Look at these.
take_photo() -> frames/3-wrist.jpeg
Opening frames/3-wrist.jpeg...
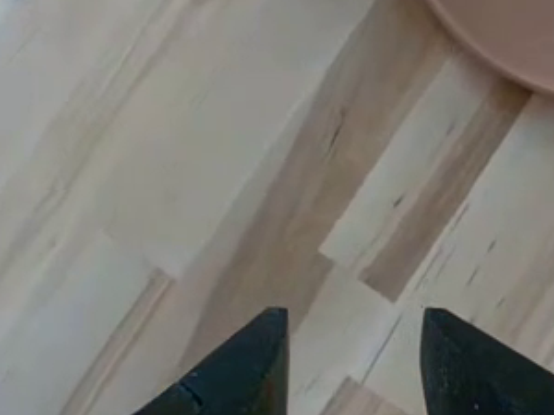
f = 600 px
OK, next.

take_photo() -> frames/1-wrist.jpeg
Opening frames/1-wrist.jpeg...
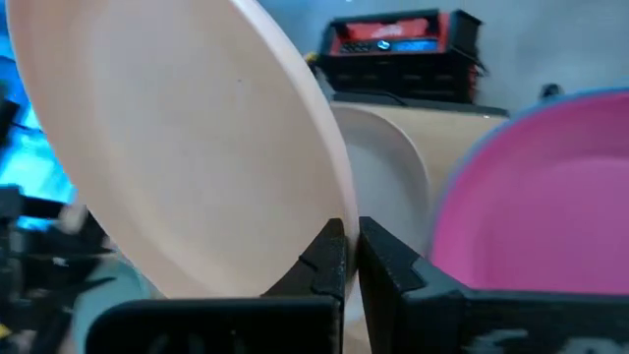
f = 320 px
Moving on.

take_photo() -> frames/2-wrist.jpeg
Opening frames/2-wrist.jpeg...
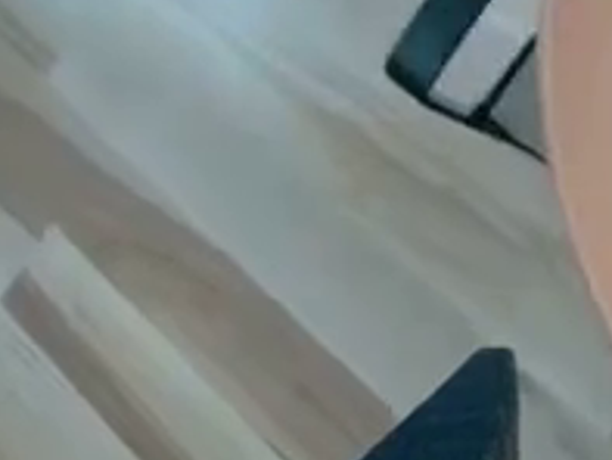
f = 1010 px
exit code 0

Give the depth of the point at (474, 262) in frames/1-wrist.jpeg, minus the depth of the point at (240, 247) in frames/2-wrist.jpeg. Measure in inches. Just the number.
-8.6
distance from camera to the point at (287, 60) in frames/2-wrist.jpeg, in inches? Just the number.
16.3
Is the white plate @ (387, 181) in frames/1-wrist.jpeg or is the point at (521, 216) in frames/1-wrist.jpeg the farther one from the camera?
white plate @ (387, 181) in frames/1-wrist.jpeg
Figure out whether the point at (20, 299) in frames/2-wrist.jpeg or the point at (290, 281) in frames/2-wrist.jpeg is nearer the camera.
point at (290, 281) in frames/2-wrist.jpeg
